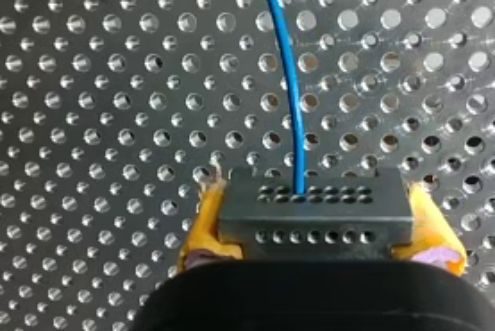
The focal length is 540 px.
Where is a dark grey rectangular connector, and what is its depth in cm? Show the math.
Pixel: (342, 222)
Opposite edges: (220, 213), (410, 213)
Apparent size = 410 - 220 = 190 px
Actual size ≈ 3.9 cm
Depth = focal length · actual size / apparent size = 540 · 3.9 / 190 = 11.1 cm
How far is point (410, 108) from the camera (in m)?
0.259
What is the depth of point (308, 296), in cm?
7.7
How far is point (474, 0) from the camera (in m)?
0.241
